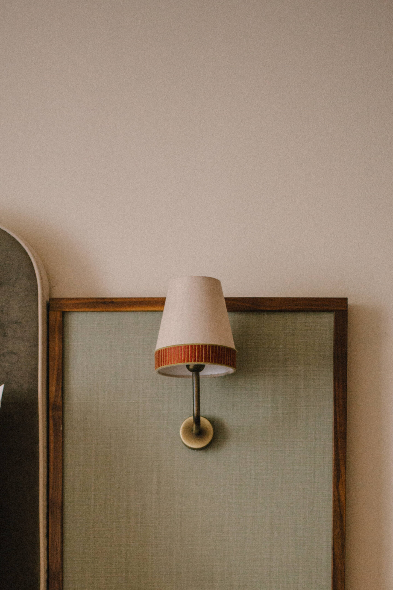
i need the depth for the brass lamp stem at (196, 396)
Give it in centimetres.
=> 113.0 centimetres
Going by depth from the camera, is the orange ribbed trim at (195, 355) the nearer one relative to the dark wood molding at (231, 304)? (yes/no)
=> Yes
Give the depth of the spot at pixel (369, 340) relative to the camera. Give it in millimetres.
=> 1227 millimetres
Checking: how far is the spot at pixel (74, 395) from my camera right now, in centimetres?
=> 120.2 centimetres
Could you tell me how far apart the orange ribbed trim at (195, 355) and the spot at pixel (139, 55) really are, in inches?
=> 26.1 inches
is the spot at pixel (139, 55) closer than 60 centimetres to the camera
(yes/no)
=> No
